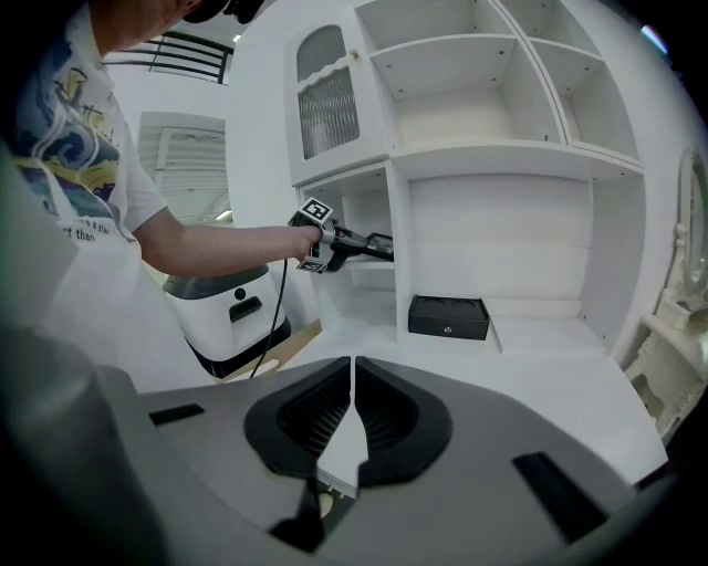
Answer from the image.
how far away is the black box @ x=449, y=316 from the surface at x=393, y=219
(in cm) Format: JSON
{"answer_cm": 33.1}

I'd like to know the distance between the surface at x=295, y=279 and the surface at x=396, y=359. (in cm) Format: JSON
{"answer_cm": 76.2}

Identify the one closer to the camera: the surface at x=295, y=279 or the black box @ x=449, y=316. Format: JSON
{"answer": "black box @ x=449, y=316"}

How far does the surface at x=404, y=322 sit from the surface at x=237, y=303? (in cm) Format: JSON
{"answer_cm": 67.1}

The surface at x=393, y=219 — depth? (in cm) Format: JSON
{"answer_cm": 36.3}

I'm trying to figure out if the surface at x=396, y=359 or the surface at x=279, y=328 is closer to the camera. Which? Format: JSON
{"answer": "surface at x=396, y=359"}

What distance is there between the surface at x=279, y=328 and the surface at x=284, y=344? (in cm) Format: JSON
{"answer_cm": 21.3}

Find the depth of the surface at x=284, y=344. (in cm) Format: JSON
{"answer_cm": 66.7}

